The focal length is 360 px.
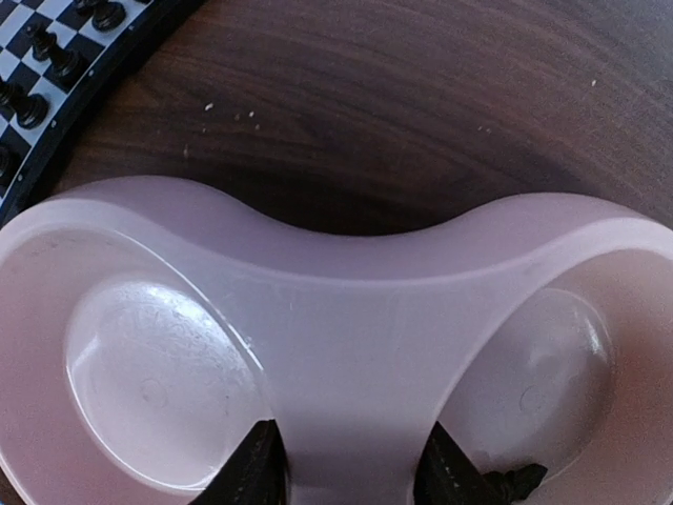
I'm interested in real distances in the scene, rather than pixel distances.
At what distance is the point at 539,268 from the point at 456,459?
4.6 centimetres

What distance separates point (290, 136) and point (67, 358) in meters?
0.14

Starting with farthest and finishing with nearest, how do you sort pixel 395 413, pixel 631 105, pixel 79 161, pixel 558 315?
pixel 631 105, pixel 79 161, pixel 558 315, pixel 395 413

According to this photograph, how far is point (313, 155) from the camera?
5.97 inches

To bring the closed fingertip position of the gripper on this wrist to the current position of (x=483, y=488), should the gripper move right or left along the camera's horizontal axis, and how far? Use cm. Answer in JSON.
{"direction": "right", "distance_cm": 2.7}

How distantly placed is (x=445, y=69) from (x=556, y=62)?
83mm

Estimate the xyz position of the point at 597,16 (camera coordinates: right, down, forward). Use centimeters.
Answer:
(19.6, -17.9, 18.3)

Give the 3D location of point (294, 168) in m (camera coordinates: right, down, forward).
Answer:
(-0.020, -0.035, 0.150)

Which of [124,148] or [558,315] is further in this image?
[124,148]

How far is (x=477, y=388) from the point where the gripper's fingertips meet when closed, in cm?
5.3

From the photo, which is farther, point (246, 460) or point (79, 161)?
point (79, 161)

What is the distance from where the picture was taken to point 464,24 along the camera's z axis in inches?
6.60

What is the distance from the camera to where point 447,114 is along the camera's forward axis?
159mm

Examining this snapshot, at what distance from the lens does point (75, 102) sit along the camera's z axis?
130 millimetres

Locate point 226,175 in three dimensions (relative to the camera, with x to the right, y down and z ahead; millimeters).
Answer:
(-50, -33, 148)

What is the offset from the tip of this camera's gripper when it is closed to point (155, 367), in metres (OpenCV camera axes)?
(-0.069, -0.012, 0.019)

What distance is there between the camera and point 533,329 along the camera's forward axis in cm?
11.4

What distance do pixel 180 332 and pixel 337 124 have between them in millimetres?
109

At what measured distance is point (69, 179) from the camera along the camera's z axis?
0.14 meters

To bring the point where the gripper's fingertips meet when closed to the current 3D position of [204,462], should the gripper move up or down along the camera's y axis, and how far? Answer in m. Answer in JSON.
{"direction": "down", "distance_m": 0.026}

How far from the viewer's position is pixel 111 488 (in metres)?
0.10

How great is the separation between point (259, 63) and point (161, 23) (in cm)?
6.0

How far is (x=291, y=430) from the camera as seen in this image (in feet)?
0.22

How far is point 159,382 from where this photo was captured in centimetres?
11.2

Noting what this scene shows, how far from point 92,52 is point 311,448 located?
20.0cm

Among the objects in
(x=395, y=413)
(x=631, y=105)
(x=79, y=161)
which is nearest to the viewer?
(x=395, y=413)

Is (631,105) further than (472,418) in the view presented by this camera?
Yes
